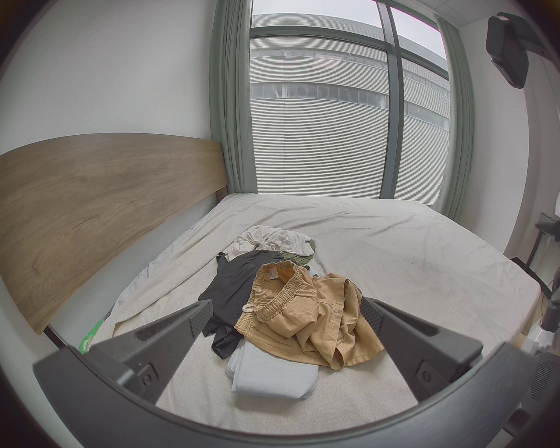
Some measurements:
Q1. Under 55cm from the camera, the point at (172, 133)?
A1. no

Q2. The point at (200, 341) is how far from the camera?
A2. It's 26.4cm away.

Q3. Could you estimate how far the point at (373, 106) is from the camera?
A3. Around 116.6cm.

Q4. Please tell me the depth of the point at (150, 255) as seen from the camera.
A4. Close to 53.8cm.

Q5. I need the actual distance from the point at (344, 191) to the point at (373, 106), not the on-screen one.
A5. Close to 91.5cm.

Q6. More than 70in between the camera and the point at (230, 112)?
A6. no

